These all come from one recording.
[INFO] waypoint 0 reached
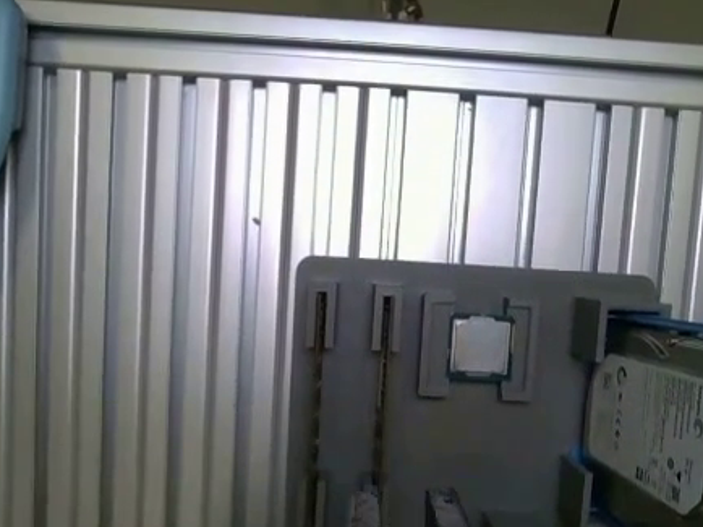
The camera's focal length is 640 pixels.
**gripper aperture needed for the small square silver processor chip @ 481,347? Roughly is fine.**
about 3 centimeters

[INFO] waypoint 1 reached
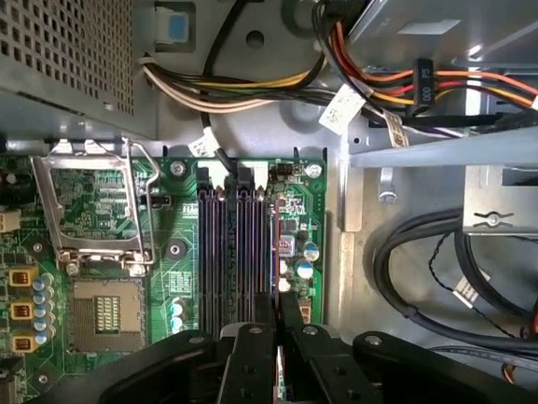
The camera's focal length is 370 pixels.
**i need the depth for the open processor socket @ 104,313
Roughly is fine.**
about 20 centimeters

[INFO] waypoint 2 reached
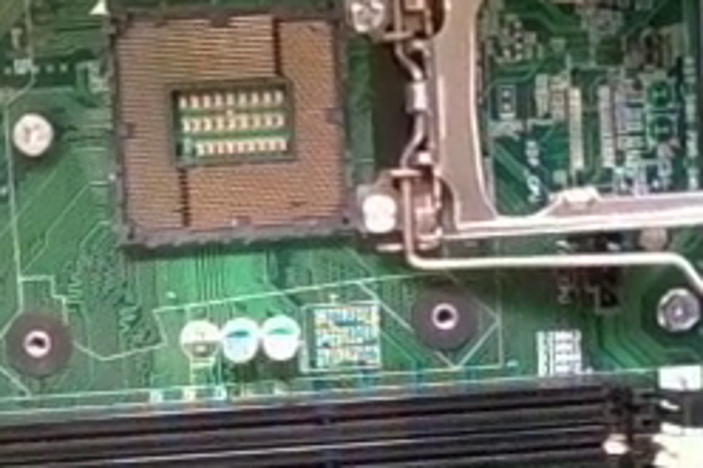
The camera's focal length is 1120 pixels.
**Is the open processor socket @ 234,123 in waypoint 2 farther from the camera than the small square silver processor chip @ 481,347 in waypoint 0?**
no

